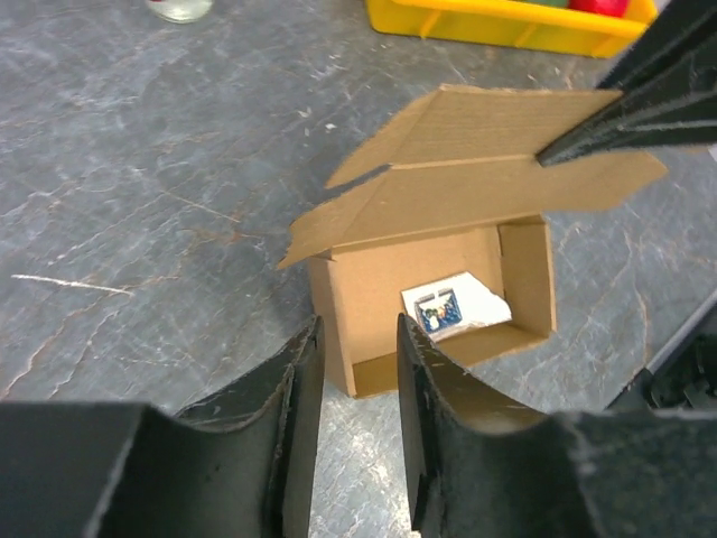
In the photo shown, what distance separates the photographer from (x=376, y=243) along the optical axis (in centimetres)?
33.9

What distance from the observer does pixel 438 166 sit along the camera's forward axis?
0.652 ft

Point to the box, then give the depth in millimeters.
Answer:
(448, 270), 368 millimeters

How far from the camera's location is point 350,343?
1.089 ft

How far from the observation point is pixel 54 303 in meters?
0.28

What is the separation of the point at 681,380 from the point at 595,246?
0.521 ft

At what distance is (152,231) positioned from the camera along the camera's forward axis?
309mm

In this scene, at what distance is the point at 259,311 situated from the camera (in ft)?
1.05

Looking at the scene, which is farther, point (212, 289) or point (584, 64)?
point (584, 64)

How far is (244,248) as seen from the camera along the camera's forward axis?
0.33 m

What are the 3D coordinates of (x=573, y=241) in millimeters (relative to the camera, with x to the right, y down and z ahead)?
(216, -30, 454)

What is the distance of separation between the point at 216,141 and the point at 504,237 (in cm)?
24.9

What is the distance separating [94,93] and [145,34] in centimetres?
6.8

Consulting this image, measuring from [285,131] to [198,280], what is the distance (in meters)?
0.15

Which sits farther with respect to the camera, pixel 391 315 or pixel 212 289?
pixel 391 315

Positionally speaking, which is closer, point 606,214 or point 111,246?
point 111,246

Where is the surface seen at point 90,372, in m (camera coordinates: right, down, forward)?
(-0.173, 0.064, 0.273)

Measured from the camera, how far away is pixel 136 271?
298mm
